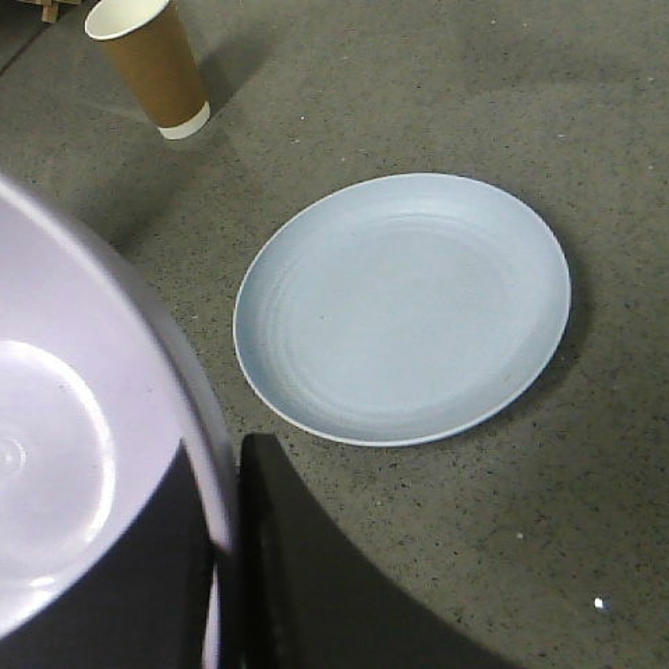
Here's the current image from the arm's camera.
Not the length, the width: how wide is the plate at (402, 310)? Use a full sentence.
=> To fit around the plate at (402, 310), the fingers should spread 21.8 cm.
